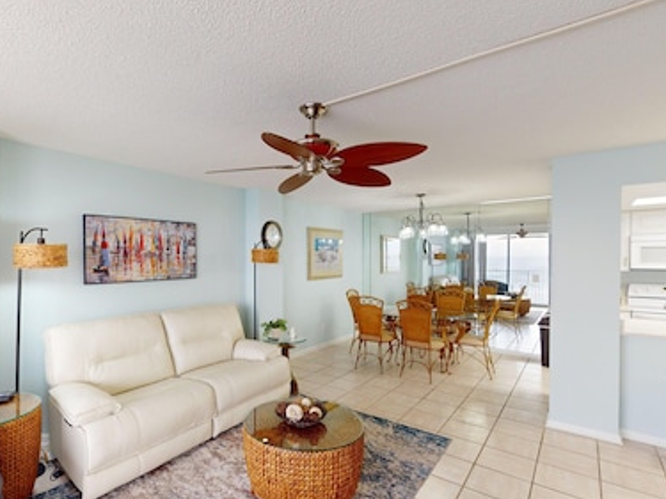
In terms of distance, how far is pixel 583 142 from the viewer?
10.7 feet

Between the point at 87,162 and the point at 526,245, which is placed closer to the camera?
the point at 87,162

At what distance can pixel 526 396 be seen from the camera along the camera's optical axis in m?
4.34

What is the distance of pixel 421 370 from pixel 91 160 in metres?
4.60

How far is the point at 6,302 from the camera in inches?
90.8

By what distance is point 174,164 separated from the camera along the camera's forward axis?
3.24 metres

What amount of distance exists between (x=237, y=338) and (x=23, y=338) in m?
1.95

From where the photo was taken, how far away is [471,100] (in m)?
2.29

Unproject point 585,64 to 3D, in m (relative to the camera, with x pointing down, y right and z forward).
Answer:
(-0.84, 1.09, 1.97)

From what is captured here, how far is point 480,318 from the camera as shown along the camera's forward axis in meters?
6.55

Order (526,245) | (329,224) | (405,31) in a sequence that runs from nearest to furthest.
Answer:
(405,31)
(329,224)
(526,245)

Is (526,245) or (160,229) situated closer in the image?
(160,229)

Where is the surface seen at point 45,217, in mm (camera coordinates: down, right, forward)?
(-265, -2398, 2580)

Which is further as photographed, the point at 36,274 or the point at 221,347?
the point at 221,347

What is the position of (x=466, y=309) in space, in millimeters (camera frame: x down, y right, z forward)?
(1094, 2181, 7047)

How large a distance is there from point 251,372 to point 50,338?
1.66 metres

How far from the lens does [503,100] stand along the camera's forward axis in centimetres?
232

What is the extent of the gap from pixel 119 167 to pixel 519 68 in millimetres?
3121

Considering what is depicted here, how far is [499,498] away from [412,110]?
2.45 meters

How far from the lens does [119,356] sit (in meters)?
2.67

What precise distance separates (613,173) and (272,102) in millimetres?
2900

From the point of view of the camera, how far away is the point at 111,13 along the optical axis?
121cm

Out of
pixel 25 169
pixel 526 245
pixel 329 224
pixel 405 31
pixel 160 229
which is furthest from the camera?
pixel 526 245
